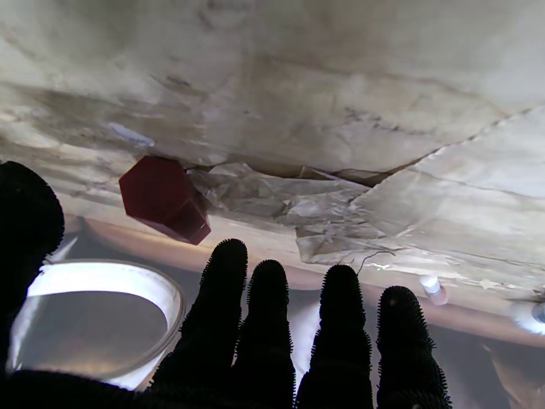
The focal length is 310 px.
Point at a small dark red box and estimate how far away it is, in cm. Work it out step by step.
Pixel: (164, 200)
Opposite edges: (153, 228), (183, 168)
Span in pixels = sqrt((183 - 153)^2 + (228 - 168)^2) = 67 px
Physical span ≈ 2.1 cm
Distance from the camera = focal length * physical span / span in pixels = 310 * 2.1 / 67 = 9.7 cm
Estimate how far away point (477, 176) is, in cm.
6.5
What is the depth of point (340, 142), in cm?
6.4
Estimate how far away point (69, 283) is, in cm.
45.0
